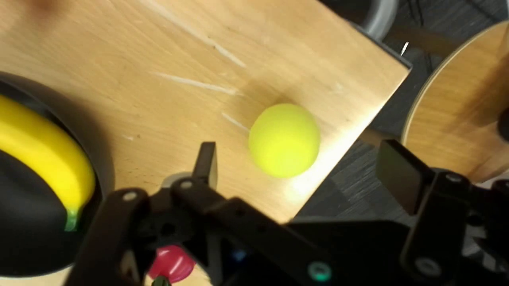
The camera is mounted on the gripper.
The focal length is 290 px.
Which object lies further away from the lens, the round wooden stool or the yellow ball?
round wooden stool

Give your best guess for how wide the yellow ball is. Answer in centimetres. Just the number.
5.6

